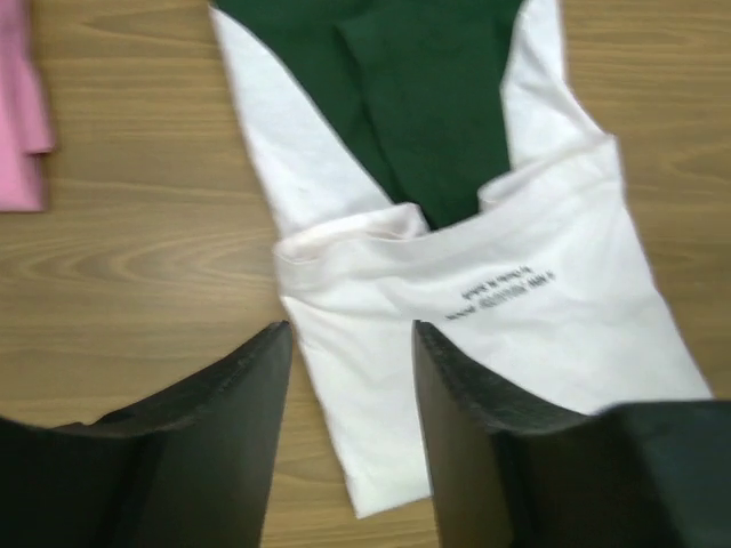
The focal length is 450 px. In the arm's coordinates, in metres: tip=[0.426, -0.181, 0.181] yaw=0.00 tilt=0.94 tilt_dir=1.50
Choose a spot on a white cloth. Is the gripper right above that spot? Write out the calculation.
White cloth: at (537, 284)
Where the gripper would land: (338, 315)
Error right in the picture ≈ 0.138 m
Error up in the picture ≈ 0.020 m
Picture right, in the arm's axes = (cos(yaw), sin(yaw)) = (cos(0.00), sin(0.00)) = (1.000, 0.000)
Picture up, in the arm's axes = (-sin(yaw), cos(yaw)) = (0.000, 1.000)
Move = error right × picture right + error up × picture up = 0.138 × (1.000, 0.000) + 0.020 × (0.000, 1.000) = (0.138, 0.020) m
Goal = tip + move = (0.426, -0.181) + (0.138, 0.020) = (0.564, -0.161) m
Distance to move = √(0.138² + 0.020²) = 0.139 m
Lined up (within 0.02 m)? 0.139 ≥ 0.02, so no
